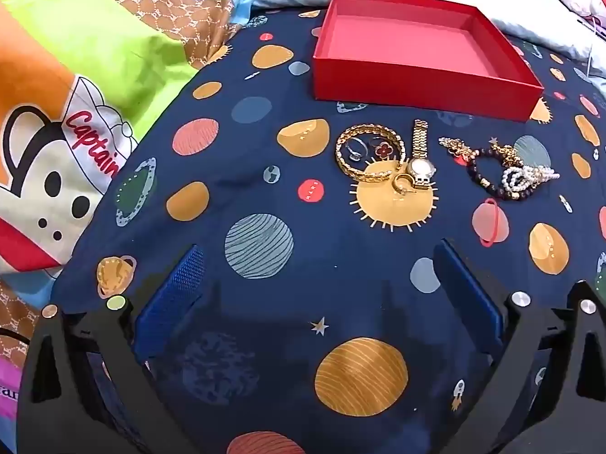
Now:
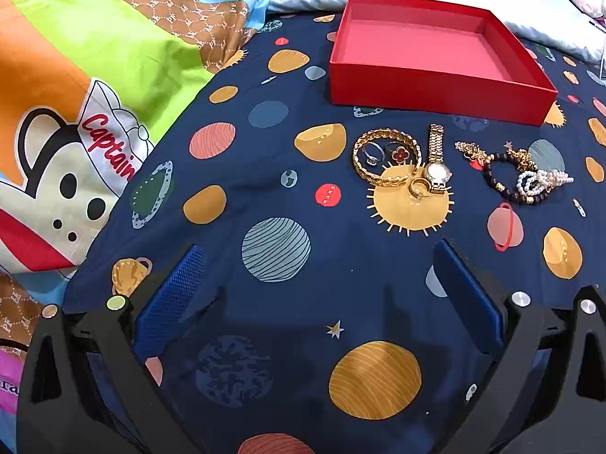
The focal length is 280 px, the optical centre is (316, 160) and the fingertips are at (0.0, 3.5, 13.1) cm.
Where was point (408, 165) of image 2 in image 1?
[392, 161]
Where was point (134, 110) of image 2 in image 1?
[118, 107]
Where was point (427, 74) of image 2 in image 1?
[412, 69]
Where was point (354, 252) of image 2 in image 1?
[338, 248]
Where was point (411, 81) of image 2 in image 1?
[396, 77]
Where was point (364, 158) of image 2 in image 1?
[347, 153]
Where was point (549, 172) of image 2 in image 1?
[535, 168]
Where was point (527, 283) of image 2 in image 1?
[514, 279]
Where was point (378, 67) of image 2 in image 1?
[363, 62]
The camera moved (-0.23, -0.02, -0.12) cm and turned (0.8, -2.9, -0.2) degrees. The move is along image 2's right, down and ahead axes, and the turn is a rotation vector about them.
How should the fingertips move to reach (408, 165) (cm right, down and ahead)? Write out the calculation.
Same point in image 1: (392, 161)
Lens distortion: small
Corrected for the turn = (392, 161) rotated by (-0.8, 2.9, 0.2) degrees = (407, 165)
Parallax in x = 407 - 408 = -1 px, too small to triangulate
Depth ~ 22.9 cm
Right of the camera ~ 7.9 cm
Down from the camera ~ 0.5 cm
Offset = (right, down, depth) - fingertips = (7.9, 0.5, 22.9) - (0.0, 3.5, 13.1) = (7.9, -3.0, 9.8) cm
Between the fingers? no
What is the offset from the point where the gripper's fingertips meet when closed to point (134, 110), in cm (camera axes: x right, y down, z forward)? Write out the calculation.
Same point in image 1: (118, 107)
Lens distortion: too large to triangulate
Depth ~ 25.0 cm
Right of the camera ~ -19.4 cm
Down from the camera ~ -5.3 cm
Offset = (right, down, depth) - fingertips = (-19.4, -5.3, 25.0) - (0.0, 3.5, 13.1) = (-19.4, -8.8, 11.9) cm
Between the fingers? no
